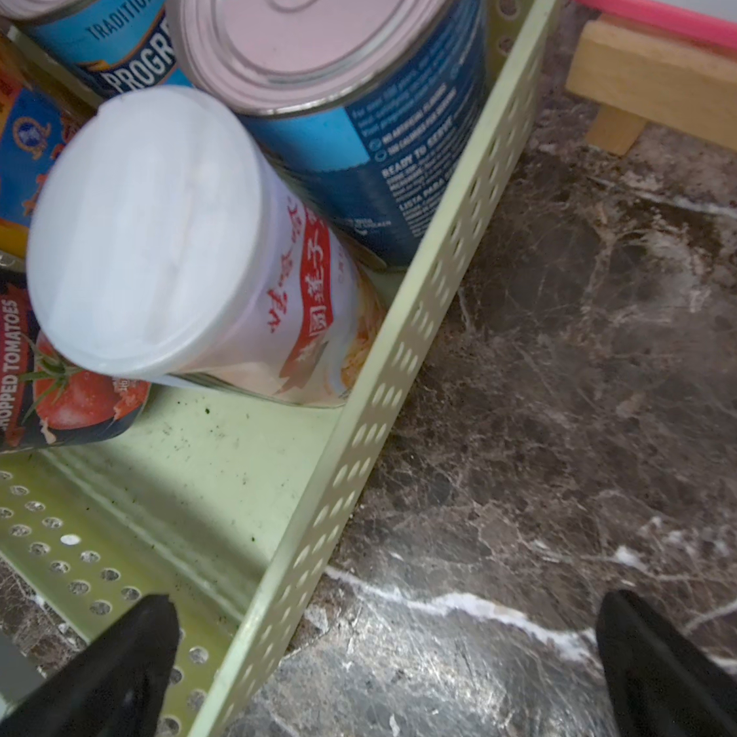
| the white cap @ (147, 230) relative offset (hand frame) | 2.1 inches to the left / 2.8 inches up / 1.5 inches forward |
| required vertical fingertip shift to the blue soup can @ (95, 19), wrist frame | 4.7 inches up |
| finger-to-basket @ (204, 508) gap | 6.3 inches |
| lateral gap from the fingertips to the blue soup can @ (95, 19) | 3.6 inches to the left |
